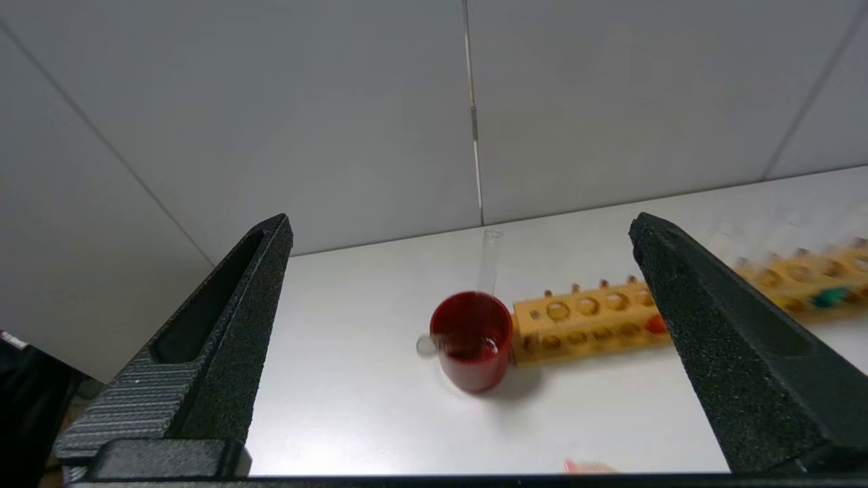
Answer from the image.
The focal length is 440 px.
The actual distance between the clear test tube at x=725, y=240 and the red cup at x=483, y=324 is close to 13 in.
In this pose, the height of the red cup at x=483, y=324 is 3 in.
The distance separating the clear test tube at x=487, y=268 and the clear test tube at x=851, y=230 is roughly 18 in.
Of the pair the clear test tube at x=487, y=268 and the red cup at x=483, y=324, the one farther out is the clear test tube.
